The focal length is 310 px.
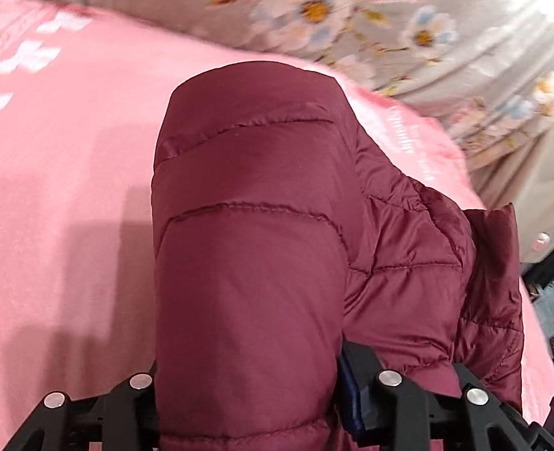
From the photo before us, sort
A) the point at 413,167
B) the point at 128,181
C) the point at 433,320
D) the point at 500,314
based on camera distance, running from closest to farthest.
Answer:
1. the point at 433,320
2. the point at 500,314
3. the point at 128,181
4. the point at 413,167

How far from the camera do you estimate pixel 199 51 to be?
49.3 cm

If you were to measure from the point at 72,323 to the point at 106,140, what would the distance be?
0.202 meters

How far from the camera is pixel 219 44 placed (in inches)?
23.01

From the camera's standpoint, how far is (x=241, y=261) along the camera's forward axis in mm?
80

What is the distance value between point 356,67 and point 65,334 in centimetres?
80.5

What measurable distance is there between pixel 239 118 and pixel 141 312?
0.156 meters

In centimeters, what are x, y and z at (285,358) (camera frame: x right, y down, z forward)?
(0.2, 3.4, 7.3)

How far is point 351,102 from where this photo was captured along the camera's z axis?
2.207ft

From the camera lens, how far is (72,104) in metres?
0.289

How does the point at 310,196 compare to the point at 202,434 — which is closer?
the point at 202,434

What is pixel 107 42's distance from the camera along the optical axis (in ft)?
1.289

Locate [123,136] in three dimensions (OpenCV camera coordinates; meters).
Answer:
(-0.168, -0.101, 0.297)

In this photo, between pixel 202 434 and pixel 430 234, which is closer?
pixel 202 434

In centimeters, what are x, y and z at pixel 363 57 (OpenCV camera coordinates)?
(22.2, -42.8, 66.8)

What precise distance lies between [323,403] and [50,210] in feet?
0.817

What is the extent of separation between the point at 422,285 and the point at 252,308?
0.104 metres

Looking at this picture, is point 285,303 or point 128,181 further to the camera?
point 128,181

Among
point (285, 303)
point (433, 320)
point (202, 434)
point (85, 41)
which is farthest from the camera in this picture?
point (85, 41)

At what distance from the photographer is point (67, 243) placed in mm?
196

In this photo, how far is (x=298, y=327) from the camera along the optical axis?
0.259ft

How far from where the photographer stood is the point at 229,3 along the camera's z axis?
0.476 m

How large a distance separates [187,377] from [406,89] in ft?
2.899
